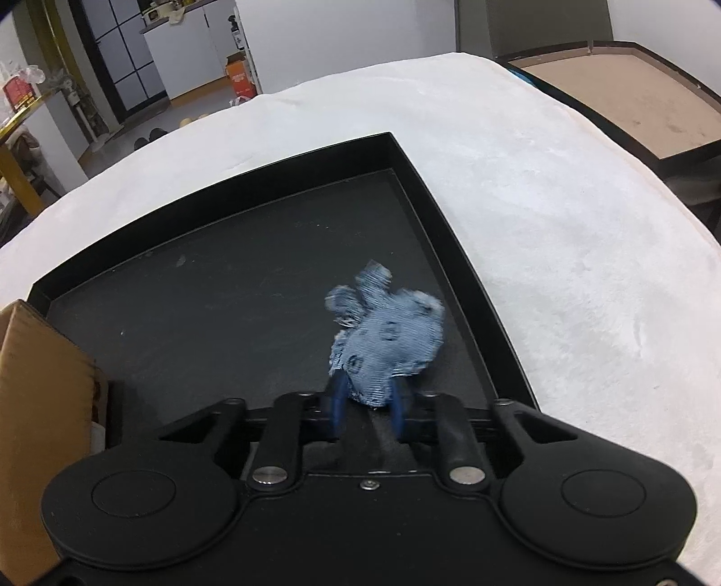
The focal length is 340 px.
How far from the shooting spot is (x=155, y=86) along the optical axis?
2063 millimetres

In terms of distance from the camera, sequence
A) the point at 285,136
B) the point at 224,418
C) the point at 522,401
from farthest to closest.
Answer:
the point at 285,136 → the point at 522,401 → the point at 224,418

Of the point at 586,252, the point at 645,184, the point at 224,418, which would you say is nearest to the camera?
the point at 224,418

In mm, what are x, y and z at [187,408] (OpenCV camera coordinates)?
(-106, 65, 169)

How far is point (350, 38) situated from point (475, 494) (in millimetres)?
1518

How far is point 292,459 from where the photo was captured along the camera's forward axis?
6.2cm

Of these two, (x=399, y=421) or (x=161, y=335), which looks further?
(x=161, y=335)

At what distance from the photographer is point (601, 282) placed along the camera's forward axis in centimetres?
17.8

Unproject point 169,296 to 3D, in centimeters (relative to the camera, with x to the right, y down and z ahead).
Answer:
(-14.8, -0.1, 21.9)

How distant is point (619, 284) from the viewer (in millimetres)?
175

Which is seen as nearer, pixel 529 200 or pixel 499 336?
pixel 499 336

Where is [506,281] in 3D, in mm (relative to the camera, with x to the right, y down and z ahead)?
(82, -9, 191)

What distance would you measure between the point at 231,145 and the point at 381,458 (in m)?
0.39

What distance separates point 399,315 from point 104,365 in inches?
8.83

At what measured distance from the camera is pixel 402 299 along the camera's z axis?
146mm

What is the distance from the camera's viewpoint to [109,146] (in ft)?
6.15

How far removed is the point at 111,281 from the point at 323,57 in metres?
1.32

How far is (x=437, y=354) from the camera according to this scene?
0.562 feet

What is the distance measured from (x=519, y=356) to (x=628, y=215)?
0.545 feet

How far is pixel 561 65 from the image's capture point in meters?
0.40

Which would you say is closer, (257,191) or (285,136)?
(257,191)

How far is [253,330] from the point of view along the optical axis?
0.635 feet

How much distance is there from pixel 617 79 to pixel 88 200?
2.994ft
